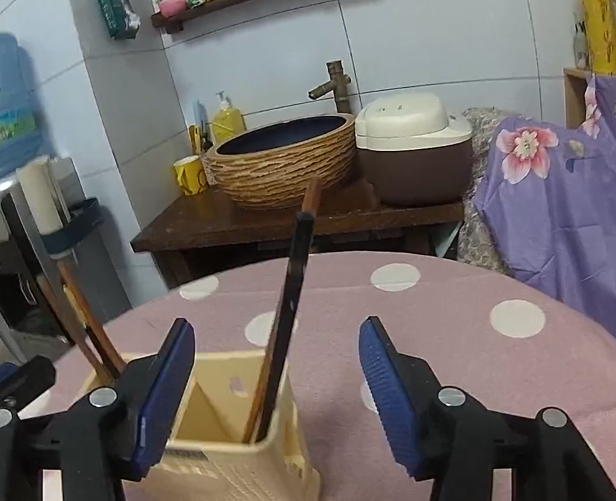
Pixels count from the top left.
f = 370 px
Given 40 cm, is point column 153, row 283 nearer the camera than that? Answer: No.
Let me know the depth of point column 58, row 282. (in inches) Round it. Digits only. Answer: 31
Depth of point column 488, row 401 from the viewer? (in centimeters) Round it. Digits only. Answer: 31
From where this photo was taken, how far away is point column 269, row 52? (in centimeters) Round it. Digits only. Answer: 101
